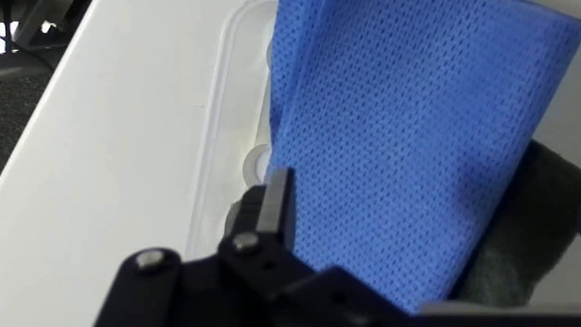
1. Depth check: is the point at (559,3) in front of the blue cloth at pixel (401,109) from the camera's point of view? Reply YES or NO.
NO.
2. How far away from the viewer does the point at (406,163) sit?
0.230m.
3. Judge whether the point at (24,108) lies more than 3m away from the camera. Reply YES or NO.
NO.
